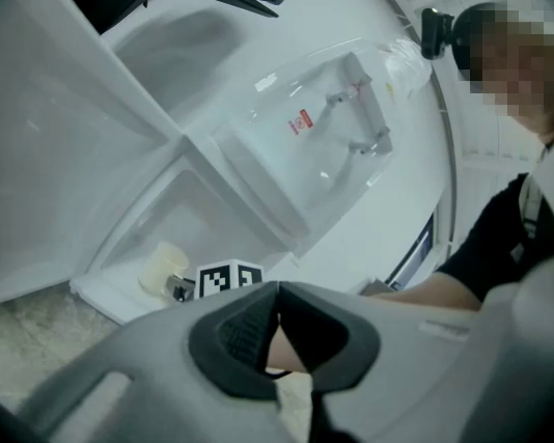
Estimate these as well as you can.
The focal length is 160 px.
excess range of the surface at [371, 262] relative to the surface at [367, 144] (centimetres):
92
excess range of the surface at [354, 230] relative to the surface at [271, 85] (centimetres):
79
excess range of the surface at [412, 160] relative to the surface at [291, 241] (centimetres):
76
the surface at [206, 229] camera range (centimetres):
34
